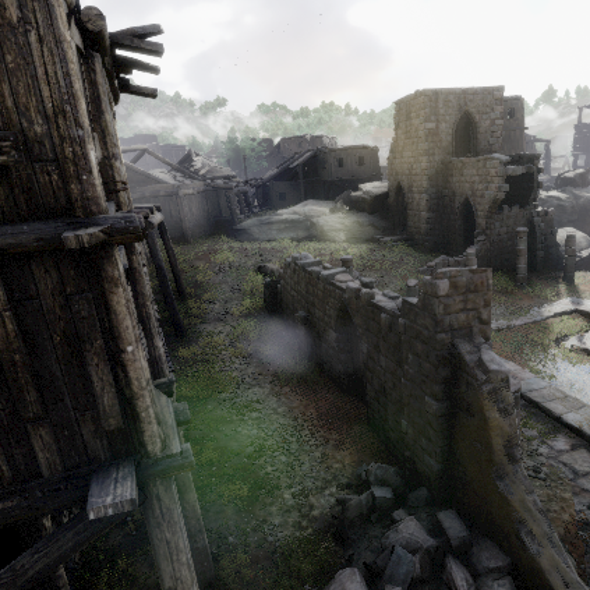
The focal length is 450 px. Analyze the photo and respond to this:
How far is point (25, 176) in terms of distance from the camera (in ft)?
14.7

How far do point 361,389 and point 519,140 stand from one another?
38.3 meters

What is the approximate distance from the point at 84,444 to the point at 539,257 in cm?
2770

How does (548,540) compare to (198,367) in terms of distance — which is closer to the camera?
(548,540)

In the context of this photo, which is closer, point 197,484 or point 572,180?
point 197,484

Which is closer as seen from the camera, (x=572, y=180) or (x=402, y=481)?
(x=402, y=481)

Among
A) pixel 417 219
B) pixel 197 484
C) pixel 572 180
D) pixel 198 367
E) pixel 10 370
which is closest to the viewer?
pixel 10 370

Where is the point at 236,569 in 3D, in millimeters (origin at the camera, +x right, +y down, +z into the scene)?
(-1104, 5260, 8857)

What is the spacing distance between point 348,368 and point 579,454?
693 cm

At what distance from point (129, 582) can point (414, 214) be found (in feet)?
92.3

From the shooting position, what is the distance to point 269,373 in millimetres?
17002

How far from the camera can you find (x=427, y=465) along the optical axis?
9618 mm

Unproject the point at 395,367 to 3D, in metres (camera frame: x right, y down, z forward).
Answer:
(2.52, 1.79, 11.11)

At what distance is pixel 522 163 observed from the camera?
26448mm

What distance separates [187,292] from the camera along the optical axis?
25.0 meters

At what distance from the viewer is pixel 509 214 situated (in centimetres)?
2603

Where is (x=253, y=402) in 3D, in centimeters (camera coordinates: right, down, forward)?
(-134, 350, 1489)

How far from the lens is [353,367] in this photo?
48.9ft

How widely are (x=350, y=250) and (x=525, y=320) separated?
11661 millimetres

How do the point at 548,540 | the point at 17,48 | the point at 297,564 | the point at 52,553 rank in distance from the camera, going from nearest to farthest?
1. the point at 17,48
2. the point at 52,553
3. the point at 548,540
4. the point at 297,564

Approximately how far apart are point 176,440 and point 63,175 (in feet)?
11.0

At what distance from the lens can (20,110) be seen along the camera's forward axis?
4.34m

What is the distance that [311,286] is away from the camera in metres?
16.3
